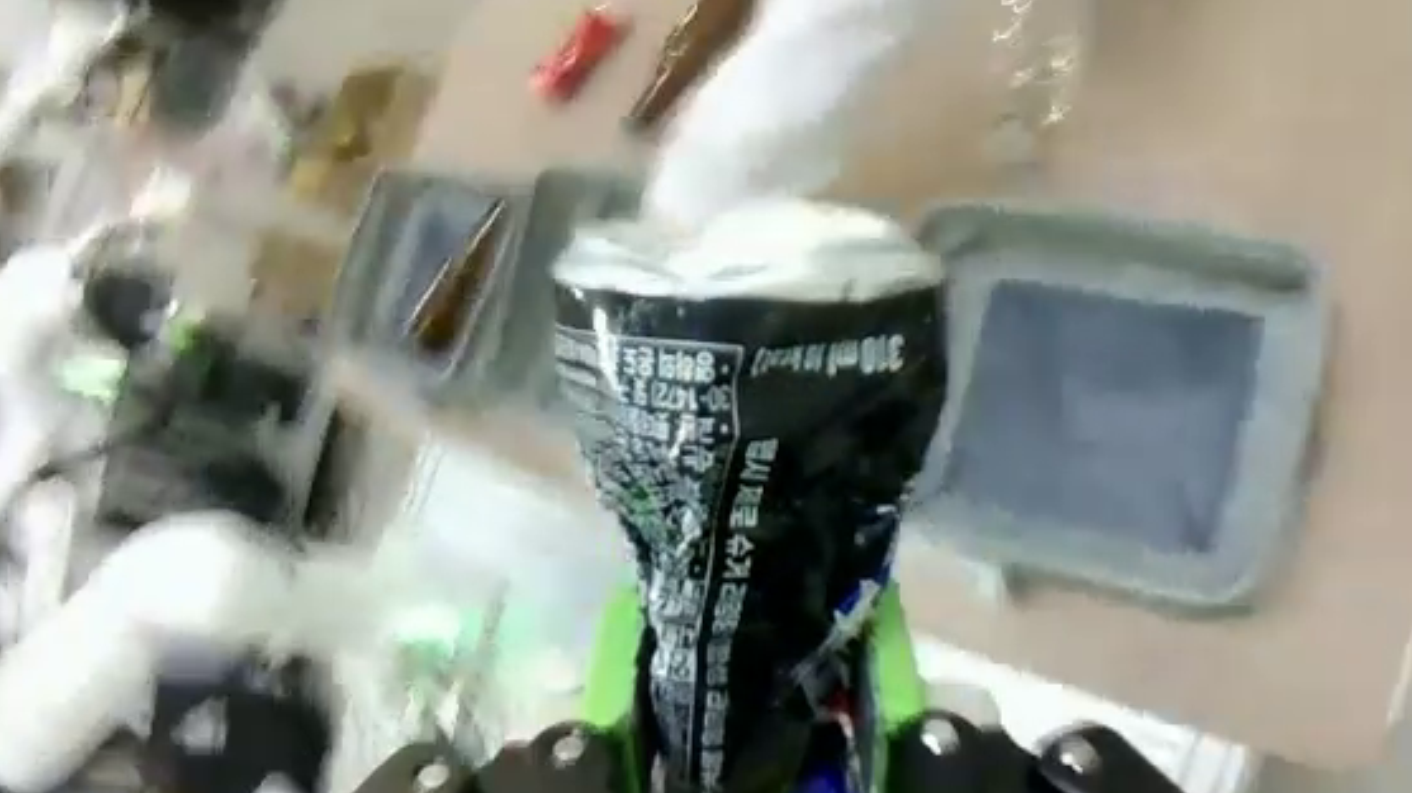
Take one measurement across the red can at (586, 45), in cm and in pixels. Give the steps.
True span ≈ 12.2 cm
Edge pixels: (542, 96), (614, 14)
Apparent span = √((614 - 542)² + (96 - 14)²) = 109 px
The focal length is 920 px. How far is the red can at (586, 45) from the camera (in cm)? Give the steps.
Distance from the camera = focal length · true span / apparent span = 920 · 12.2 / 109 = 103.0 cm
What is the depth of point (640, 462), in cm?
10.7
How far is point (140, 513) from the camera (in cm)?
202.7
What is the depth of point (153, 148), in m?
1.973
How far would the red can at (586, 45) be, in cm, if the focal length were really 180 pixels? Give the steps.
Distance from the camera = focal length · true span / apparent span = 180 · 12.2 / 109 = 20.1 cm
